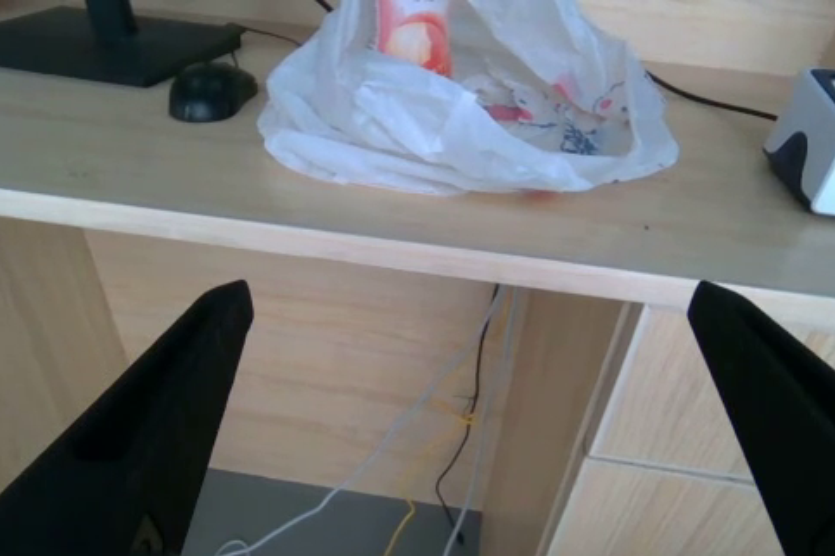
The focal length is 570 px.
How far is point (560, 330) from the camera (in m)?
0.510
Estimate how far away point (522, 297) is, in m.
0.815
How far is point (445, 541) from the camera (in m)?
1.088
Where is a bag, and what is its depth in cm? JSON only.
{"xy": [469, 104], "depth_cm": 27.1}
